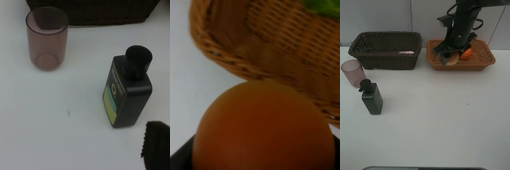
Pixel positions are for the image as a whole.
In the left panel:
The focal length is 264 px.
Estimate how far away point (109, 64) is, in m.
0.488
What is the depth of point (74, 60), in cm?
49.2
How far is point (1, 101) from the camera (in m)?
0.429
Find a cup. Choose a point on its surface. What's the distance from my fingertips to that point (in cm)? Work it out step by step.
Where the fingertips would meet: at (60, 131), depth ≈ 12.4 cm
Cup: at (46, 39), depth ≈ 40.4 cm
Ahead = object depth − fingertip depth = 40.4 − 12.4 = 28.0 cm
Right of the fingertips ≈ -1.4 cm
Down from the fingertips ≈ -7.2 cm
Distance = √(ahead² + right² + down²) = √(28.0² + (-1.4)² + (-7.2)²) = 28.9 cm
